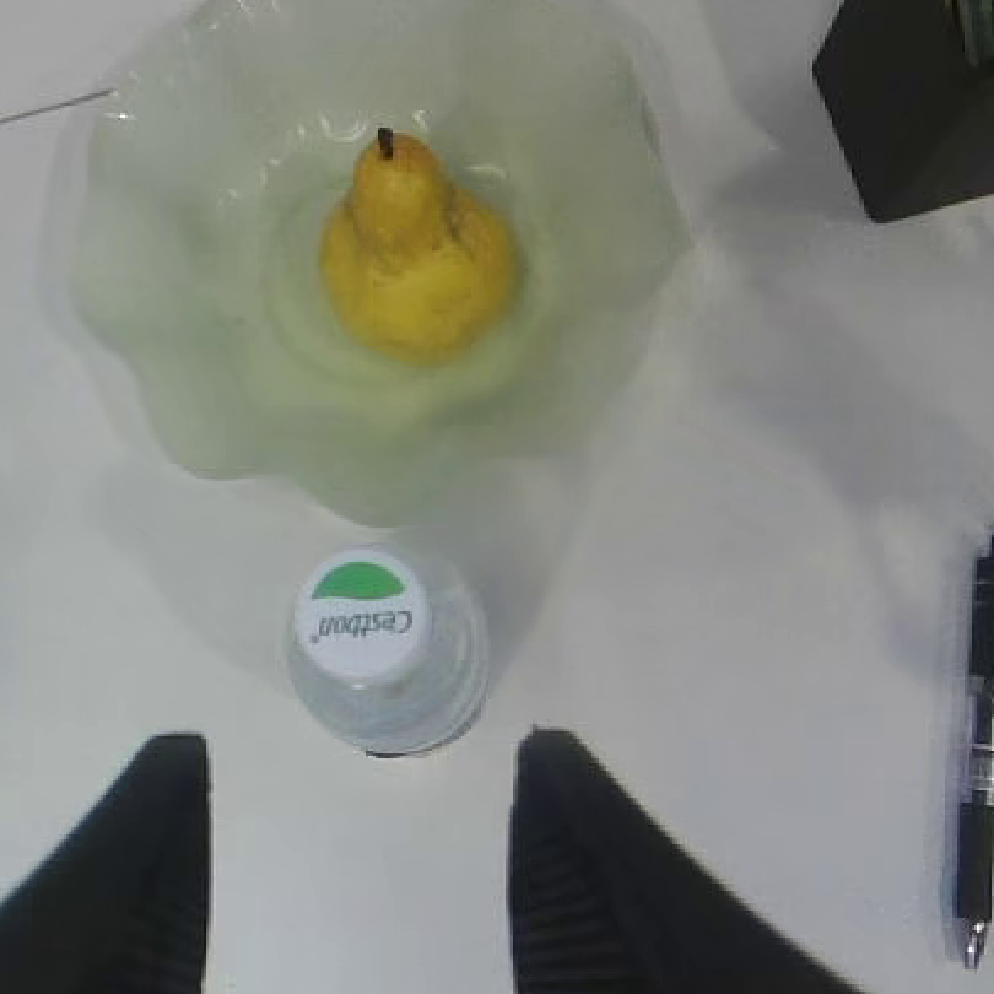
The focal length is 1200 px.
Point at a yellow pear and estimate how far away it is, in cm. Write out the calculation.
Location: (418, 261)
Endpoints: (345, 198), (482, 331)
Span in pixels = sqrt((482 - 345)^2 + (331 - 198)^2) = 191 px
Actual span ≈ 6.9 cm
Distance from the camera = focal length * actual span / span in pixels = 1200 * 6.9 / 191 = 43.4 cm
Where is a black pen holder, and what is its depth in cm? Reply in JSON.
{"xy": [936, 131], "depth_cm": 40.5}
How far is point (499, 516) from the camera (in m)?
0.46
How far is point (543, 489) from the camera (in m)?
0.46
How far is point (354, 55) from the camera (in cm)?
47.6
